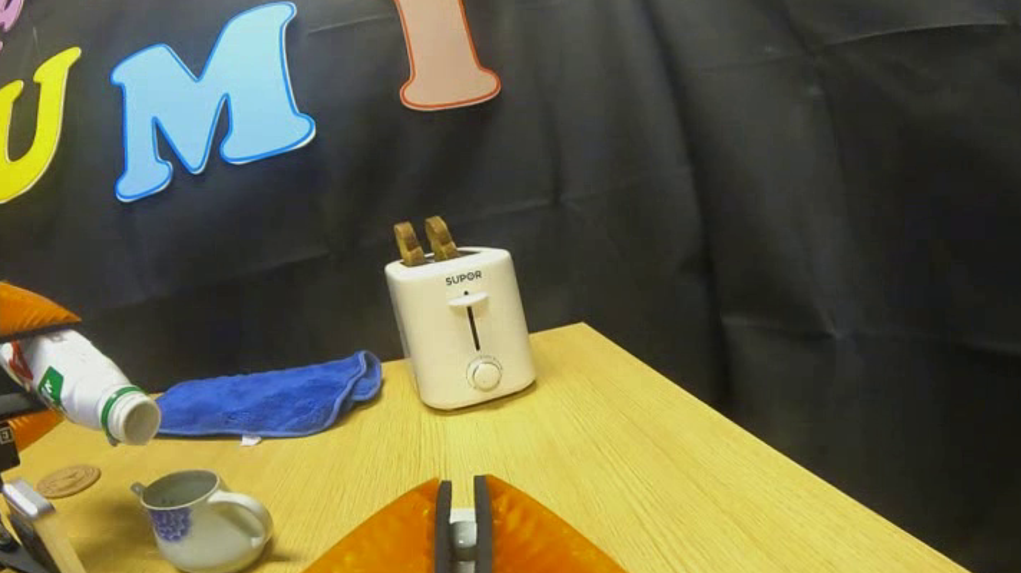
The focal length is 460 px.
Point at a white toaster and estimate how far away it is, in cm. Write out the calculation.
Location: (463, 324)
Endpoints: (402, 340), (522, 313)
Apparent size = sqrt((522 - 402)**2 + (340 - 313)**2) = 123 px
True size ~ 12.4 cm
Distance = focal length * true size / apparent size = 460 * 12.4 / 123 = 46.4 cm
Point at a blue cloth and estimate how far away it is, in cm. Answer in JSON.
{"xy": [267, 398], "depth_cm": 47.7}
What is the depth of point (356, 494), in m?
0.31
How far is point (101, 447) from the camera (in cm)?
42.7
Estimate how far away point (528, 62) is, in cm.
67.5
